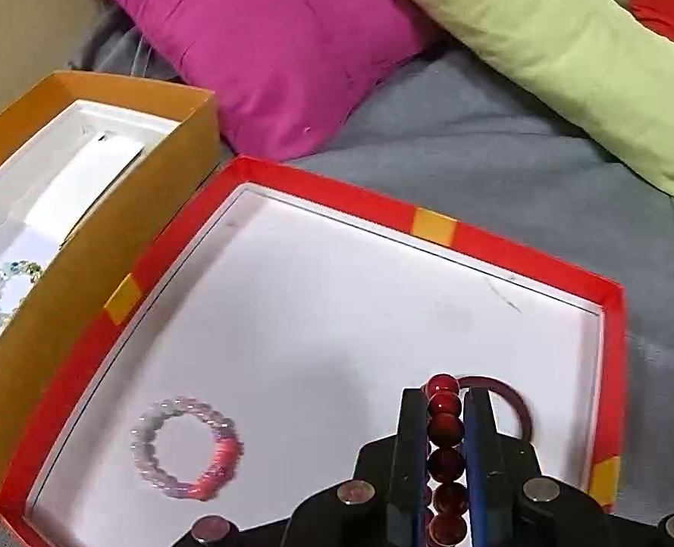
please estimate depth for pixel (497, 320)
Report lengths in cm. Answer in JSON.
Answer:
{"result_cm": 25.7}
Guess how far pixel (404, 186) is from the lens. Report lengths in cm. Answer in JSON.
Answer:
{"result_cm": 33.7}
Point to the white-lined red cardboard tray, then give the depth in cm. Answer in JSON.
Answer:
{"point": [613, 339], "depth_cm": 22.8}
